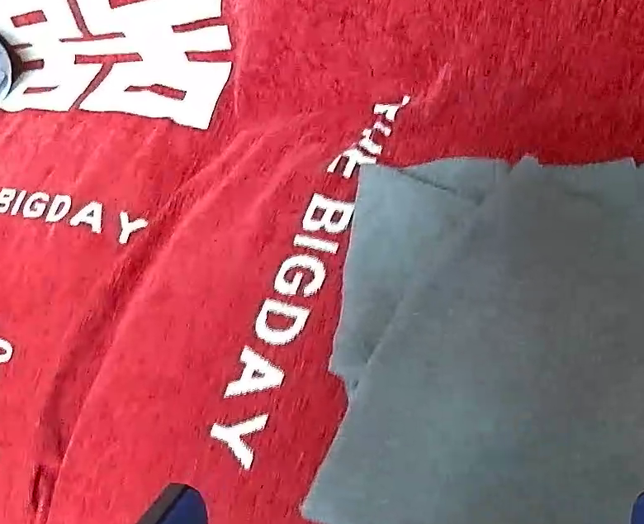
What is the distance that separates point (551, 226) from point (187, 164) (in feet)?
1.025

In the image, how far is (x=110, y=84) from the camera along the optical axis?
0.500 metres

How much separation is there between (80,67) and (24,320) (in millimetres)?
310

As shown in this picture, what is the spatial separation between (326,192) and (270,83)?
132mm

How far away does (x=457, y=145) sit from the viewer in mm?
371

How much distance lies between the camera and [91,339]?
1.237ft

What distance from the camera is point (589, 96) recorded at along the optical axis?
0.953 ft

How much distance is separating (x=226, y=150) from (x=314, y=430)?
266 mm

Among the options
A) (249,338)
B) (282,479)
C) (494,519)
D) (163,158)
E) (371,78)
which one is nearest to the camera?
(494,519)

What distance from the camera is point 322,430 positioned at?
0.952 ft

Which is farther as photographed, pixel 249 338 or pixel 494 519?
pixel 249 338

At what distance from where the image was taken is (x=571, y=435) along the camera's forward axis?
0.811ft

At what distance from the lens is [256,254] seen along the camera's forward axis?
360mm

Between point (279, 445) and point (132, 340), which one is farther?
point (132, 340)

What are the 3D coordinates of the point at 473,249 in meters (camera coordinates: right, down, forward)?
(0.094, -0.009, 0.310)

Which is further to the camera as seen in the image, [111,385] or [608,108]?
[111,385]

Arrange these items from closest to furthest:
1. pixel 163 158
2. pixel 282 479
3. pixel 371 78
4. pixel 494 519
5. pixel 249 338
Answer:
pixel 494 519 < pixel 282 479 < pixel 249 338 < pixel 371 78 < pixel 163 158

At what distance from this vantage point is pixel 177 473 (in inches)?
11.75

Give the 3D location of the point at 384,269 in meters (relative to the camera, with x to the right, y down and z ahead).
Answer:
(0.038, 0.004, 0.312)

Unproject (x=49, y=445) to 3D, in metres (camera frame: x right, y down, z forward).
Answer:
(-0.222, 0.133, 0.345)

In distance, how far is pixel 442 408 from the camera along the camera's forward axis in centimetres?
26.8

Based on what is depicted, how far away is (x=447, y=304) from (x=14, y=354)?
0.352m

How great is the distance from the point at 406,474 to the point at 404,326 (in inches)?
3.36
